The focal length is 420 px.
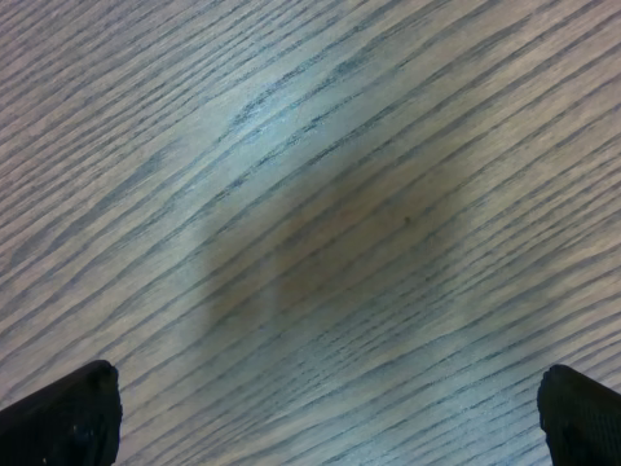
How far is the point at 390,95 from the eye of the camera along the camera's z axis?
158 millimetres

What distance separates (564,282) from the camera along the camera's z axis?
16.6 centimetres

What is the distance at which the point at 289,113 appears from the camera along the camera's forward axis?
6.34 inches

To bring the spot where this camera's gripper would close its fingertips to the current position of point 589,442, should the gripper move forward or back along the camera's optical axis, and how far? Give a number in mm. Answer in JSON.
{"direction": "back", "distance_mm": 20}

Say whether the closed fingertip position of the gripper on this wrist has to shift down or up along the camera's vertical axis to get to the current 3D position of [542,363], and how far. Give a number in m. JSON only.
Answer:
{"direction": "down", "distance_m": 0.021}

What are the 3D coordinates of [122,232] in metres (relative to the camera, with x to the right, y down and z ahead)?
(-0.075, 0.000, 0.173)

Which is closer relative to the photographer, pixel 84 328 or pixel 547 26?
pixel 547 26

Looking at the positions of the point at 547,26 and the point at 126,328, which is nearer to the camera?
the point at 547,26

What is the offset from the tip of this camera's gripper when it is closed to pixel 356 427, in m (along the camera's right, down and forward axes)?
(0.014, 0.050, 0.087)

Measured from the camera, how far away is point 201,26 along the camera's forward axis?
0.517 feet

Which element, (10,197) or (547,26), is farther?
(10,197)

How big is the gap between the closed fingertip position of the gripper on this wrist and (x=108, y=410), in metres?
0.050

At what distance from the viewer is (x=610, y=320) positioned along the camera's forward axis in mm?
167

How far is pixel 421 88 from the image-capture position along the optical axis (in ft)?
0.513

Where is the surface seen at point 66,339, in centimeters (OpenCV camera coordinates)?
(-10.2, 4.5, 18.2)

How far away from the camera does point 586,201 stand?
16.0cm

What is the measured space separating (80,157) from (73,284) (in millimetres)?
52

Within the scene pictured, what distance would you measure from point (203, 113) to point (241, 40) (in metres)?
0.030

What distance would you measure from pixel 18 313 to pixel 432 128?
0.185m

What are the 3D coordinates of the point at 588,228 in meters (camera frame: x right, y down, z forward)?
(0.112, -0.002, 0.161)

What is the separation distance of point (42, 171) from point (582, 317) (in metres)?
0.227

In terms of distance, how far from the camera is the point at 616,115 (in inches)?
6.05

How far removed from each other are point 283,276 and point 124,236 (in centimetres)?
6.6

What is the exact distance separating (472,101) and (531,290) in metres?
0.080

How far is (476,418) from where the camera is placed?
17.8 centimetres
